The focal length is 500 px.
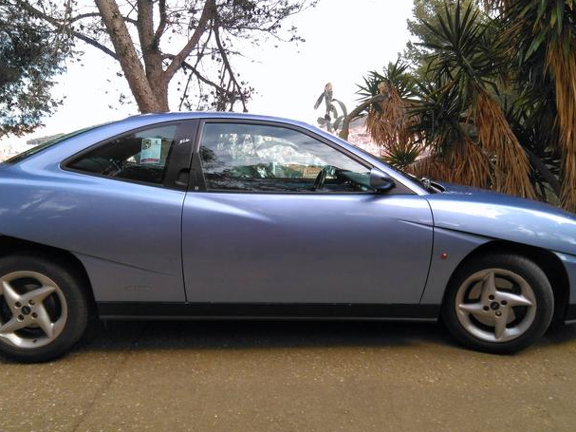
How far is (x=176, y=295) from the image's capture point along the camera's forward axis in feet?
9.65

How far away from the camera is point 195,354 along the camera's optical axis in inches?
120

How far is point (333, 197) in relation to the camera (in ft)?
9.87

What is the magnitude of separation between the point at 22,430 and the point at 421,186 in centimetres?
256

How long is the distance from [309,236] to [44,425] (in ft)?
5.45

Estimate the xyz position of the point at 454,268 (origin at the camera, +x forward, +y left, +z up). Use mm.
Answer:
(2980, -996, -315)

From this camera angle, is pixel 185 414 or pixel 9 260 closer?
pixel 185 414

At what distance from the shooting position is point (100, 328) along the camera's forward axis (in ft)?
11.5

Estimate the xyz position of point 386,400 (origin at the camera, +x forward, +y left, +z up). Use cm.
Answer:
(251, -51, -94)

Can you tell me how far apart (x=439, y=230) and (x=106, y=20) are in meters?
6.65

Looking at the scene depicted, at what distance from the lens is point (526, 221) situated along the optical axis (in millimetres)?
3028

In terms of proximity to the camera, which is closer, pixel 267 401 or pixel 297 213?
pixel 267 401

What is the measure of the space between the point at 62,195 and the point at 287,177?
133 centimetres

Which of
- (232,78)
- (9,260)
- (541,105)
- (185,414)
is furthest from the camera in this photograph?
(232,78)

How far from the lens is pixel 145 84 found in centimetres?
801

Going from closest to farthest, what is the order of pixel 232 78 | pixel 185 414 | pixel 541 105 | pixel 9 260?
pixel 185 414
pixel 9 260
pixel 541 105
pixel 232 78

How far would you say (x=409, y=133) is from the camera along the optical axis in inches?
318

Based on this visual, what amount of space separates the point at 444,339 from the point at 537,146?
557 centimetres

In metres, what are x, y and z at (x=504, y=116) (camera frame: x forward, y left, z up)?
(7.39, -3.16, 1.45)

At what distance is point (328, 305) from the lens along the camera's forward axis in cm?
299

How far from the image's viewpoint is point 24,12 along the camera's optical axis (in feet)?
29.8

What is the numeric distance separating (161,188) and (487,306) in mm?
2100
